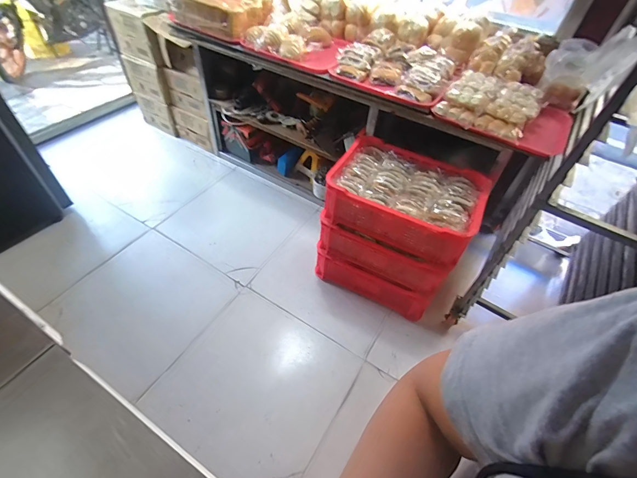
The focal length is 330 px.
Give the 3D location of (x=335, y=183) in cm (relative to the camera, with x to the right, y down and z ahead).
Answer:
(5.7, -18.4, 109.2)

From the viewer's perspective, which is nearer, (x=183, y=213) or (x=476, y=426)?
(x=476, y=426)

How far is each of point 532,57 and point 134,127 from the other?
2.084m

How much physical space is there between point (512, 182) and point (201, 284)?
1.451m

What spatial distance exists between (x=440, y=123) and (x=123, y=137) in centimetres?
183.0

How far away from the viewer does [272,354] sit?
4.111 ft

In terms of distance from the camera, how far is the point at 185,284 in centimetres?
139.9

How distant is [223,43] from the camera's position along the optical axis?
1.268 m

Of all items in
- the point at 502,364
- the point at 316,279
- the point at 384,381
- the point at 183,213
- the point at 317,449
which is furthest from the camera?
the point at 183,213

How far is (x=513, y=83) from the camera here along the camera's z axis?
40.81 inches

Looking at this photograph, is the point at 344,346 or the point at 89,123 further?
the point at 89,123

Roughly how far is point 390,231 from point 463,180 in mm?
320

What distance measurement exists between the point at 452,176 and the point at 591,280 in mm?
697

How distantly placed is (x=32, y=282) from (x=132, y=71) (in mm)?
1207

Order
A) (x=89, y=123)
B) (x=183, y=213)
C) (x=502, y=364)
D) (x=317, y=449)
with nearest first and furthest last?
1. (x=502, y=364)
2. (x=317, y=449)
3. (x=183, y=213)
4. (x=89, y=123)

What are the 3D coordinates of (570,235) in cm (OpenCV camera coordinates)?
(120.5, -1.4, 157.8)

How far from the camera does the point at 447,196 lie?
112.4 centimetres

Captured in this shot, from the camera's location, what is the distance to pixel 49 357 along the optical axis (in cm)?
50.4

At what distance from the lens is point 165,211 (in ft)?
5.348

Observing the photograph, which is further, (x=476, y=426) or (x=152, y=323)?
(x=152, y=323)

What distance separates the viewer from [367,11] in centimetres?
120.6

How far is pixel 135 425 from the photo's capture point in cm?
45.7

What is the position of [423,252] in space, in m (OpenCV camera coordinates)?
(0.351, 0.045, 1.104)
